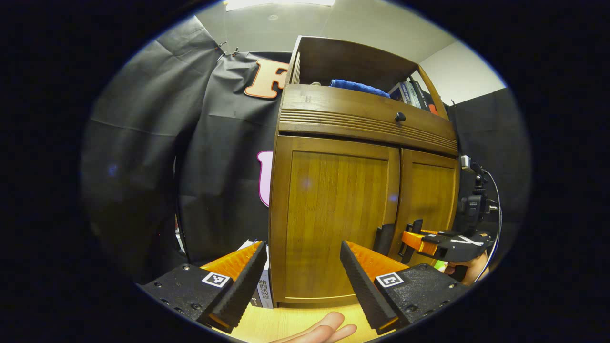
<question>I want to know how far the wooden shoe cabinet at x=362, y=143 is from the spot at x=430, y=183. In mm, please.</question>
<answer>223 mm</answer>
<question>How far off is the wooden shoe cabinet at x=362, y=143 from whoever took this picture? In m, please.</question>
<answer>0.291 m</answer>
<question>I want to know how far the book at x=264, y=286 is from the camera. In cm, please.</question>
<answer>28.6 cm</answer>
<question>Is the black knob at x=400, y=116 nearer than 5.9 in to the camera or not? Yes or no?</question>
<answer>no</answer>
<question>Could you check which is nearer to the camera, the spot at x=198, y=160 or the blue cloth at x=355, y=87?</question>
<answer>the blue cloth at x=355, y=87</answer>
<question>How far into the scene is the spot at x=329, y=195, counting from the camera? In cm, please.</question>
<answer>28.0 cm</answer>
